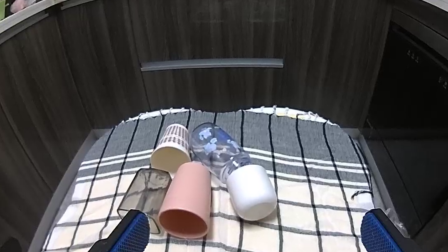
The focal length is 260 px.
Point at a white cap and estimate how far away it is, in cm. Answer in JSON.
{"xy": [252, 193], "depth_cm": 36.1}
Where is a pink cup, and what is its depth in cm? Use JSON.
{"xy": [196, 198], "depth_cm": 34.6}
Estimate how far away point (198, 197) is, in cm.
34.9
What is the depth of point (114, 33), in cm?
86.6
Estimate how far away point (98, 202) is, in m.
0.398
